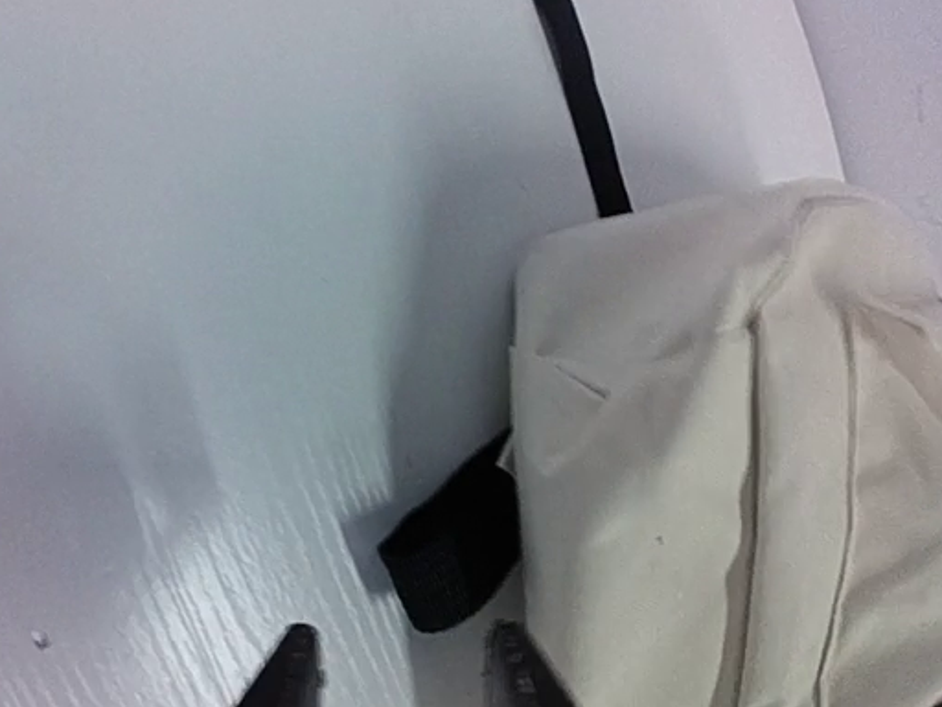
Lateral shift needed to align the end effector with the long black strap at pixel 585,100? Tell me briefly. 0.073 m right, more or less.
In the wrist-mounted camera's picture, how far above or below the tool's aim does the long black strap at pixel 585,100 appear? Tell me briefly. Just 0.067 m up.
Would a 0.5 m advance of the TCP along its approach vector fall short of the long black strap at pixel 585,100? No.
